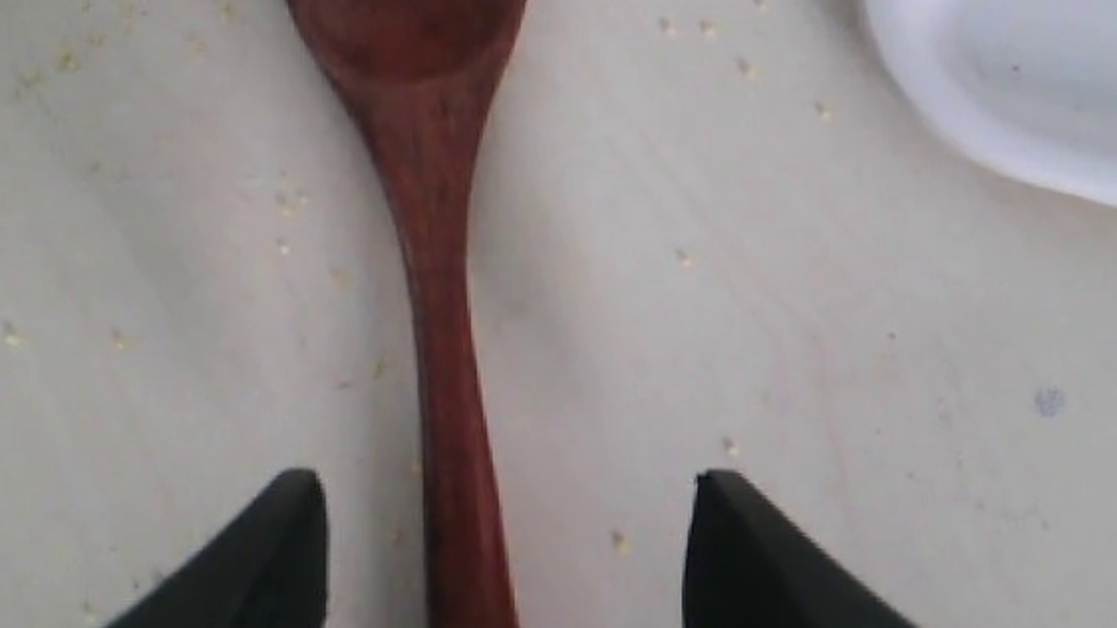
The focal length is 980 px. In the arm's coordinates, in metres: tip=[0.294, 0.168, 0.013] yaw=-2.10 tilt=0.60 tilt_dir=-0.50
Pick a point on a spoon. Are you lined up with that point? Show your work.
Spoon: pixel (424, 219)
Where the gripper would land if lowered straight down: (512, 537)
Offset right in the picture ≈ -0.014 m
Offset up in the picture ≈ 0.046 m
Picture right, in the arm's axes = (cos(yaw), sin(yaw)) = (cos(-2.10), sin(-2.10)) = (-0.505, -0.863)
Picture up, in the arm's axes = (-sin(yaw), cos(yaw)) = (0.863, -0.505)
Move = offset right × picture right + offset up × picture up = -0.014 × (-0.505, -0.863) + 0.046 × (0.863, -0.505) = (0.047, -0.011) m
Target = tip + move = (0.294, 0.168) + (0.047, -0.011) = (0.341, 0.157) m
Length of the move = √(0.047² + (-0.011)²) = 0.048 m
Lined up (within 0.02 m)? 0.048 ≥ 0.02, so no
